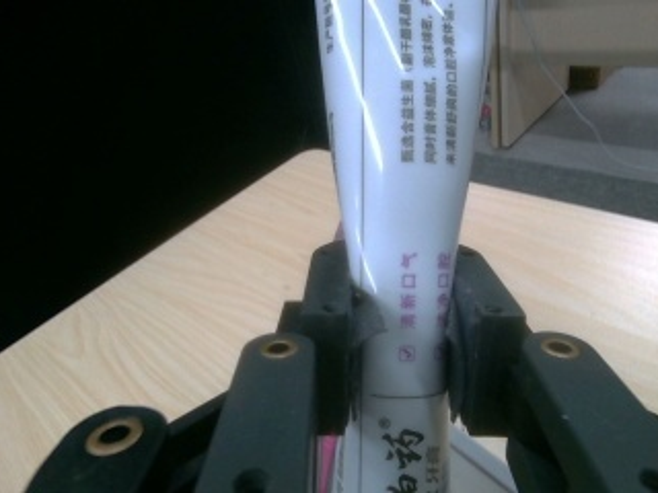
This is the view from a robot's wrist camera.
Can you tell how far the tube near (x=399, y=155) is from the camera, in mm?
It's about 79 millimetres away.
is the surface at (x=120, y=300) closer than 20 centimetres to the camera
No
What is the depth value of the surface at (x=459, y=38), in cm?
The depth is 7.7 centimetres.
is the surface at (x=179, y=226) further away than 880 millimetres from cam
No
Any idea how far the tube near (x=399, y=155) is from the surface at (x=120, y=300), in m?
Estimated: 0.427 metres.
